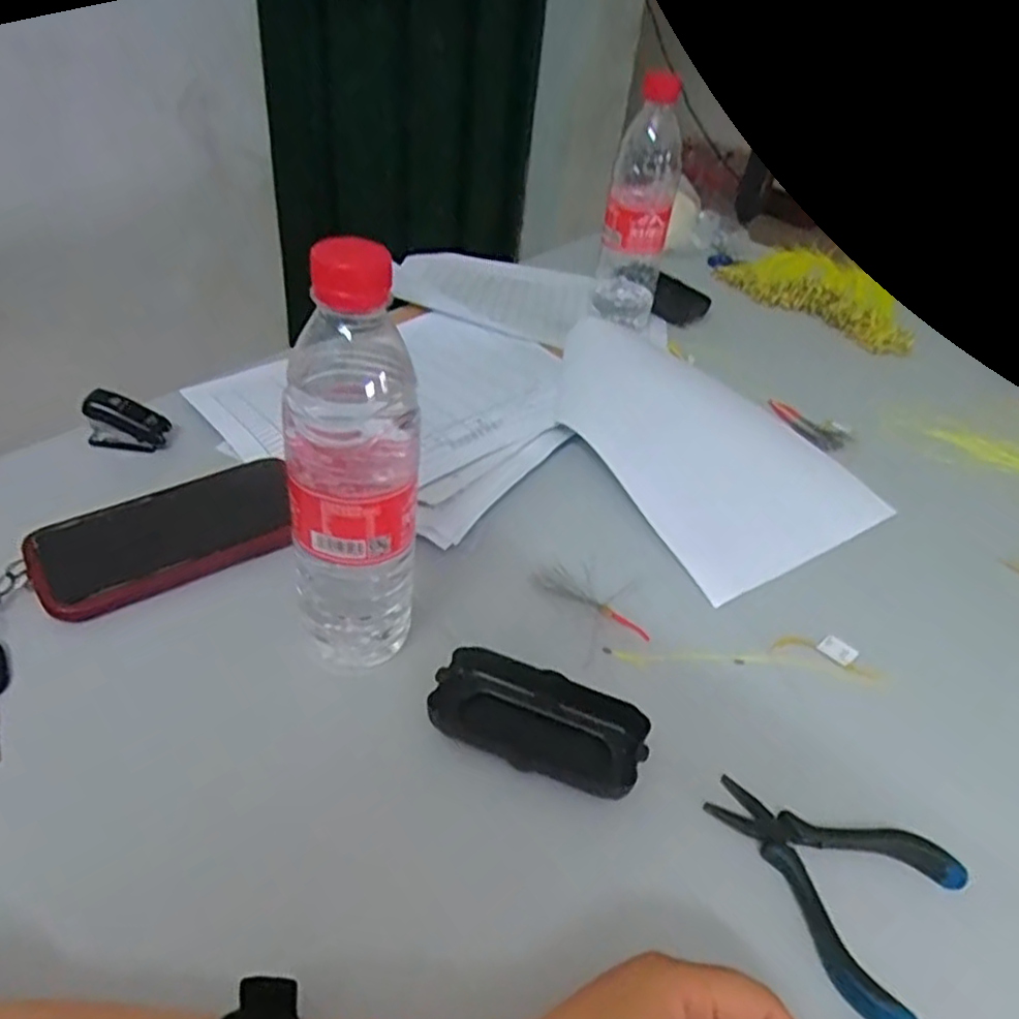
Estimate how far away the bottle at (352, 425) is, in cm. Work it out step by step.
Opposite edges: (349, 236), (349, 665)
True size ≈ 20.6 cm
Size in pixels = 665 - 236 = 429 px
Focal length ≈ 740 px
Depth = focal length * true size / size in pixels = 740 * 20.6 / 429 = 35.5 cm
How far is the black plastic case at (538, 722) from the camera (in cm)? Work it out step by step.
Opposite edges: (436, 675), (643, 762)
True size ≈ 11.8 cm
Size in pixels = sqrt((643 - 436)^2 + (762 - 675)^2) = 225 px
Depth = focal length * true size / size in pixels = 740 * 11.8 / 225 = 38.8 cm
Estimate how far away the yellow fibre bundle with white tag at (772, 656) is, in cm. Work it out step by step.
Opposite edges: (602, 649), (878, 671)
True size ≈ 16.8 cm
Size in pixels = sqrt((878 - 602)^2 + (671 - 649)^2) = 277 px
Depth = focal length * true size / size in pixels = 740 * 16.8 / 277 = 44.9 cm
